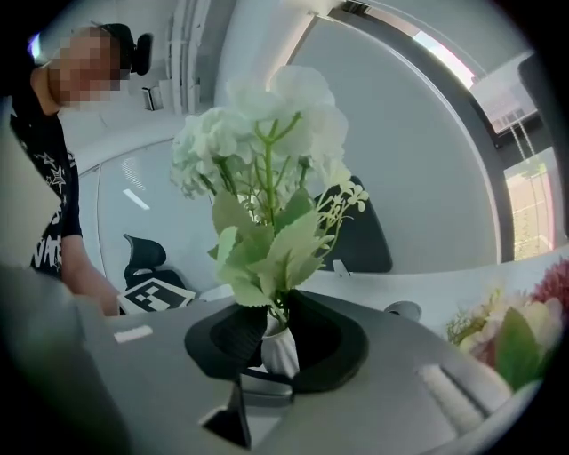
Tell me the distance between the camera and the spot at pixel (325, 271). Depth: 471 millimeters.
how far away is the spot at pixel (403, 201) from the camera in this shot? 300 millimeters from the camera.
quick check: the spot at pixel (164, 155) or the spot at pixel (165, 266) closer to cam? The spot at pixel (165, 266) is nearer the lens.
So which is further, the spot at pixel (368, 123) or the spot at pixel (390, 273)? That's the spot at pixel (368, 123).
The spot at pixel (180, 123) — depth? The depth is 1123 millimeters.
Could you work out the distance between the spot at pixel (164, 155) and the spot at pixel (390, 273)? That's roughly 1821 millimeters.
